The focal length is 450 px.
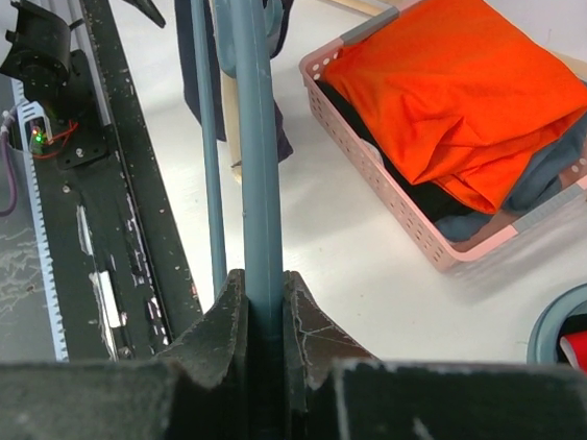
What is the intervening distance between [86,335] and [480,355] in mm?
429

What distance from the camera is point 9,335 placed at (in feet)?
1.658

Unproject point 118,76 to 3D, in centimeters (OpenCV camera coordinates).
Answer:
(-25.7, -21.0, 65.2)

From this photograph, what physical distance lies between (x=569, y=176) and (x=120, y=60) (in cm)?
60.9

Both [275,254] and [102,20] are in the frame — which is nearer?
[275,254]

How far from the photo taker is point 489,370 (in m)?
0.035

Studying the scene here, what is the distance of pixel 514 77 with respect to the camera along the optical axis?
17.95 inches

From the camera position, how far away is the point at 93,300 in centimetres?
51.5

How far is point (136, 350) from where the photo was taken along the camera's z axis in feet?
1.613

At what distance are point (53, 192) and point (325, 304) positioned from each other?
1.248ft

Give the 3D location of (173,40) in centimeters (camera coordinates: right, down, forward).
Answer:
(-17.9, -26.7, 66.5)

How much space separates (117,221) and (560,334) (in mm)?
491

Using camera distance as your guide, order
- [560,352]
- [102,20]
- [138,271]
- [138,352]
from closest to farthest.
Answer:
[560,352] → [138,352] → [138,271] → [102,20]

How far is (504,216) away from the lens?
507 millimetres

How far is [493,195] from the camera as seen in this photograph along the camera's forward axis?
466 mm

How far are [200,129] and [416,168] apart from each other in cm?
29.6

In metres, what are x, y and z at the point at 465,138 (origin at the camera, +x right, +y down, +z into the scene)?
(0.172, -0.082, 0.459)

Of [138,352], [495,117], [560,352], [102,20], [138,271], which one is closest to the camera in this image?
[560,352]

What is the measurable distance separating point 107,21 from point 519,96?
59.8cm

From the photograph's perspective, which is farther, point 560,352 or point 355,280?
point 355,280

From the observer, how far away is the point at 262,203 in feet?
0.377

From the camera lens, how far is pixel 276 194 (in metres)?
0.117

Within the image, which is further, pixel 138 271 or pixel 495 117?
pixel 138 271
